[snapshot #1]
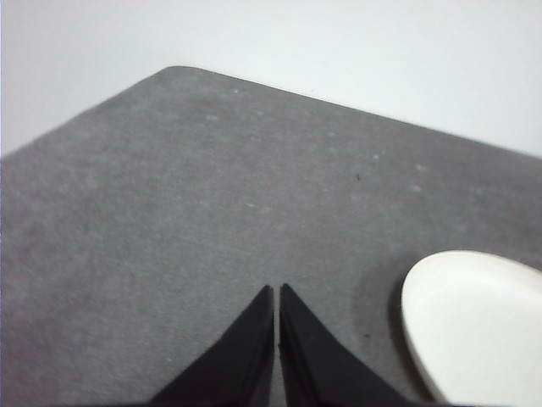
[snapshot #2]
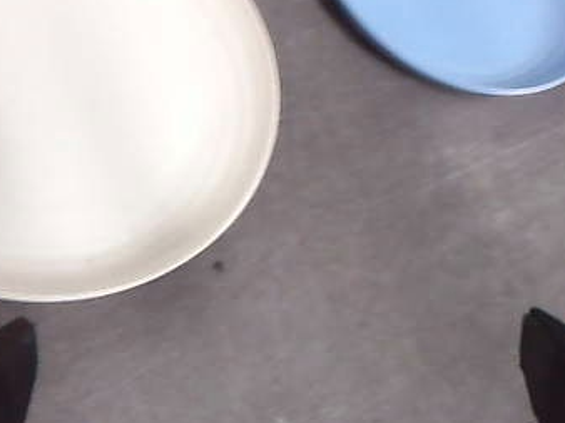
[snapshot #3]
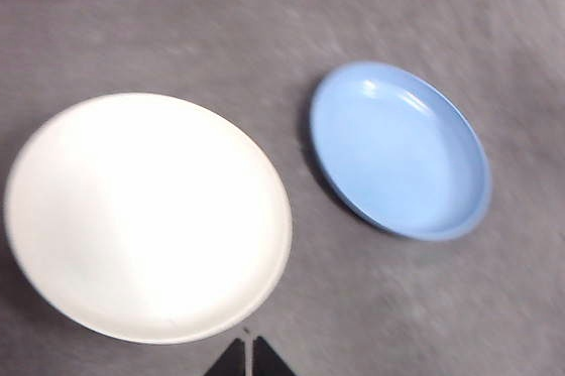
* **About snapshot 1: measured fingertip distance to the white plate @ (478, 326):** 9.8 inches.
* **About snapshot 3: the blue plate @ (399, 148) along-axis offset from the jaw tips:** 14.8 inches.
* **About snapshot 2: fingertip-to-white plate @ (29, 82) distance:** 10.2 inches.
